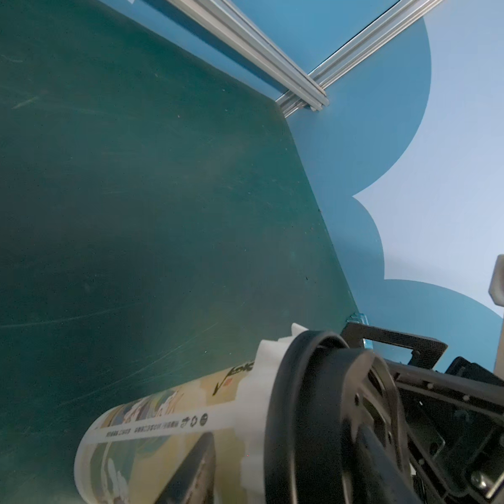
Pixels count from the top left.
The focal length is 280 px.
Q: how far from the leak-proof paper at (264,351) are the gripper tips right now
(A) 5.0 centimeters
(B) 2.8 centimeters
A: B
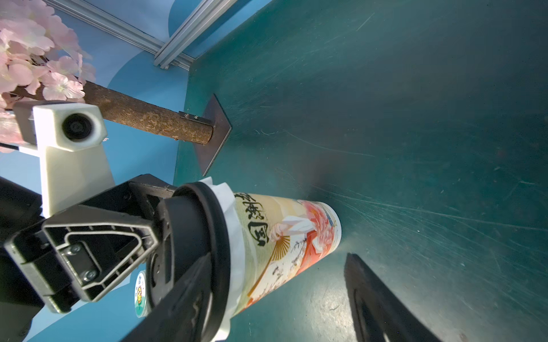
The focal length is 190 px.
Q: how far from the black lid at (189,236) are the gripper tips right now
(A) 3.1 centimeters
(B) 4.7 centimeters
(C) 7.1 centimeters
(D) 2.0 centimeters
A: B
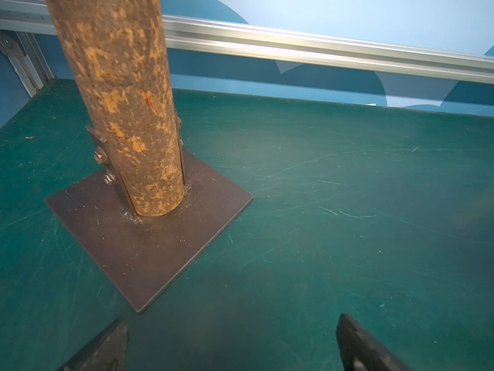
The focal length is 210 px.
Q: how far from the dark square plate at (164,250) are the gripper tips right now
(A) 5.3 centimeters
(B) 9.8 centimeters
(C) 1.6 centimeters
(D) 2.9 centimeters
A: B
